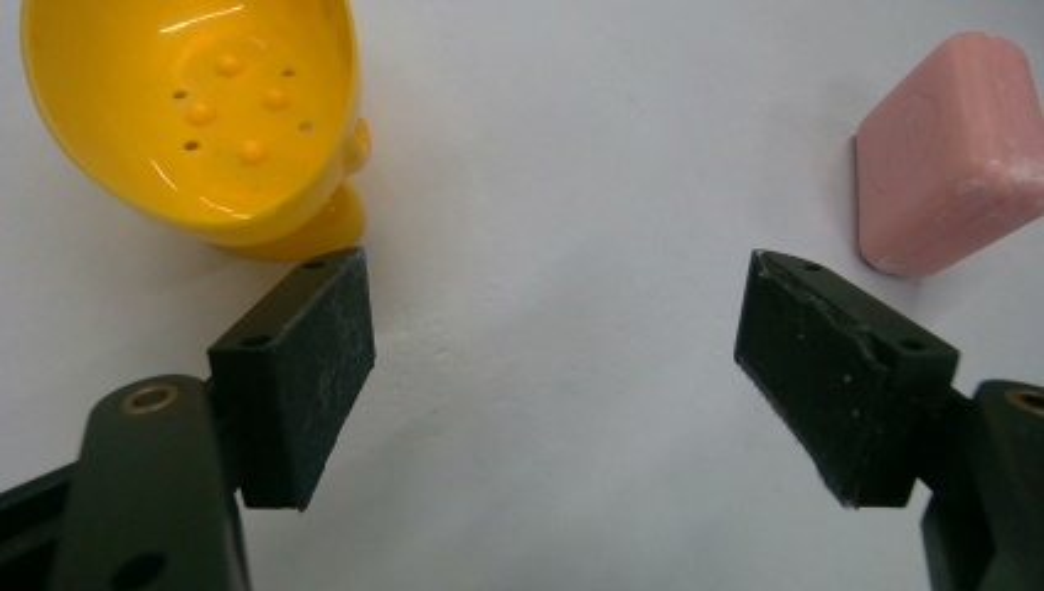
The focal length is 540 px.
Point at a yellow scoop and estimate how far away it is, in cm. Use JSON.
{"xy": [198, 92], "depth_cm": 16.1}
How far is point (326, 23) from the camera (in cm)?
16.1
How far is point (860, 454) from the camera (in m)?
0.077
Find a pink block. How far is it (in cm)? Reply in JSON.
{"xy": [951, 134], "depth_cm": 17.1}
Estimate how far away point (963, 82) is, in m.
0.177
